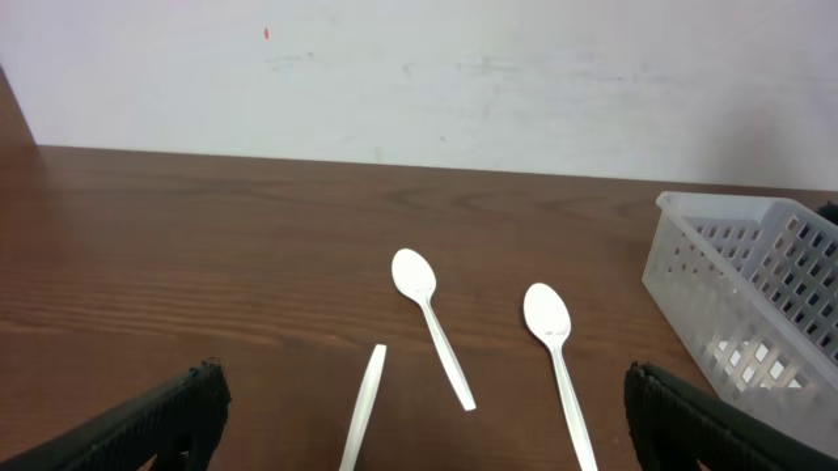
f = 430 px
Query: Please estimate how far the white basket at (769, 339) lies ahead of the gripper tips along its pointing axis.
Result: 0.13 metres
Query: How far ahead of your fingertips is the spoon at (545, 312), counting only the way the gripper faces?
Result: 0.22 metres
Query: How far does the spoon at (545, 312) sit to either side of the jaws?
Result: right by 0.10 metres
Query: In which direction and by how much should the end effector translate sideways to align with the white basket?
Result: right by 0.21 metres
